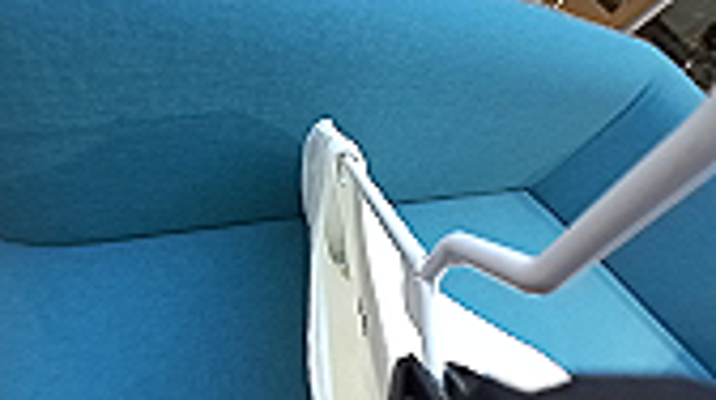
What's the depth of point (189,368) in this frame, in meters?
0.378 meters
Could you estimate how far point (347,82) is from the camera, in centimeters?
38.0 centimeters
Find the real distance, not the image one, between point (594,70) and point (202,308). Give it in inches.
25.8 inches
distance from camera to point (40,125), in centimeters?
28.8 centimeters
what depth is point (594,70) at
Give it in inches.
23.3 inches
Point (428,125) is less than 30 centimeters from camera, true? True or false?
false
